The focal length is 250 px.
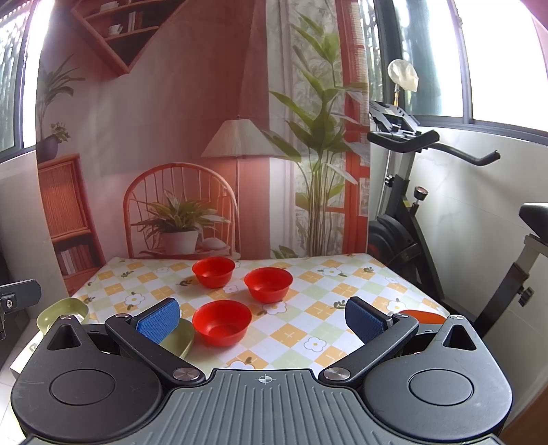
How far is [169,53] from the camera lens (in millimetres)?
627

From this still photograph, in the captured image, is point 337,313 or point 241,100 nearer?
point 337,313

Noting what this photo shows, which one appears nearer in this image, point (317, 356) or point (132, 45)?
point (317, 356)

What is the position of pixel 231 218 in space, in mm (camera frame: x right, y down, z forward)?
(-110, -74, 901)

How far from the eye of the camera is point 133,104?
66.9 centimetres

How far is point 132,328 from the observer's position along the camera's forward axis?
77 mm

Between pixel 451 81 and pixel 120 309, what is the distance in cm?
168.8

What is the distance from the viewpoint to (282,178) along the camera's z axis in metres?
0.871

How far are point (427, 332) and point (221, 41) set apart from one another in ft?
2.986

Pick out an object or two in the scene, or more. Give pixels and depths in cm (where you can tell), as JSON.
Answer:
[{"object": "exercise bike", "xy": [410, 205], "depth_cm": 85.0}, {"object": "printed backdrop", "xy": [205, 136], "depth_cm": 76.5}, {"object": "orange plate", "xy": [423, 316]}]

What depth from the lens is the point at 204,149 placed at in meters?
0.781

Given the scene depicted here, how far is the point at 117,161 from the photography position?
28.69 inches

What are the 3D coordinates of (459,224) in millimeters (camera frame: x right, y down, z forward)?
(852, -65, 863)

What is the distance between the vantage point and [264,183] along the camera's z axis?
867 millimetres

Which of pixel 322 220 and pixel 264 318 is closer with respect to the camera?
pixel 264 318

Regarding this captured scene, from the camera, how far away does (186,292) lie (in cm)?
65.1

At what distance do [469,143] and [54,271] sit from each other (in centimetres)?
211.1

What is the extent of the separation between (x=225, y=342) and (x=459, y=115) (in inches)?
53.83
